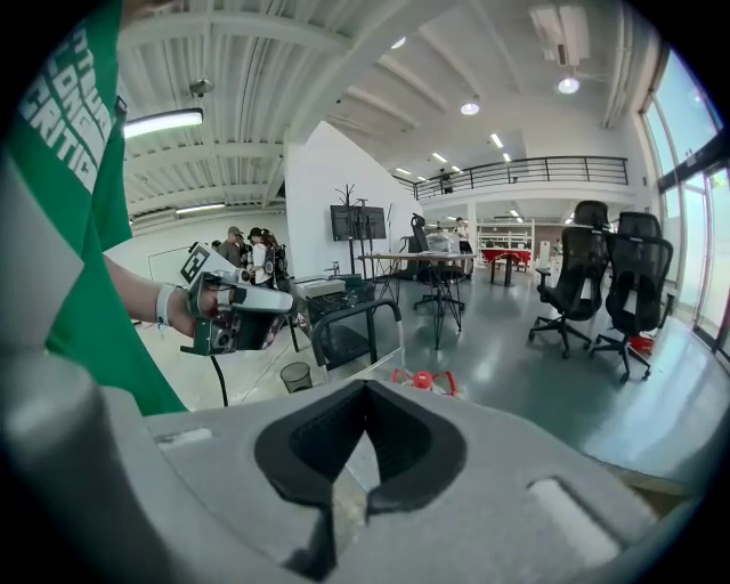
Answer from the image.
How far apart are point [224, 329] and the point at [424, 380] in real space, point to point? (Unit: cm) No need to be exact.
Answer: Around 56 cm, point to point.
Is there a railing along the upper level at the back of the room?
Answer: Yes, a dark railing runs along the upper level.
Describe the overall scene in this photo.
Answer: This is a fisheye view of a bright, open workspace with white walls, a high ceiling and a shiny grey floor. Black office chairs stand near tall windows on the right, with tables farther back. On the left, someone in green holds a handheld device, and a few people are gathered in the background.
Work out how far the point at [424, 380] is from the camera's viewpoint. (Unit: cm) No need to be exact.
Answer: Roughly 52 cm from the viewpoint.
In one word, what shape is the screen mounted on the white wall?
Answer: Rectangular
